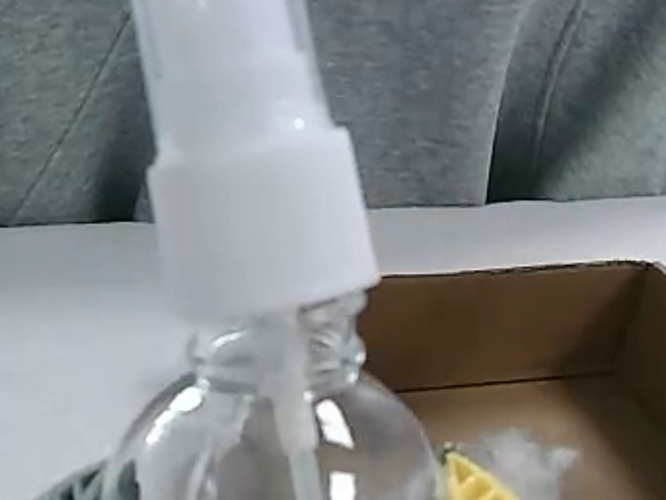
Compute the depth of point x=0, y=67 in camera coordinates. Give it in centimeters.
44 cm.
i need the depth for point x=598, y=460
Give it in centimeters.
34 cm.
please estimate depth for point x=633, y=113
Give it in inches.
21 in.
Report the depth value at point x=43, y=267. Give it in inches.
17 in.
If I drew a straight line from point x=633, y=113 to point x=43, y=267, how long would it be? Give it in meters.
0.34 m.
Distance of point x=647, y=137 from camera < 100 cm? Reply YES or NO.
YES.
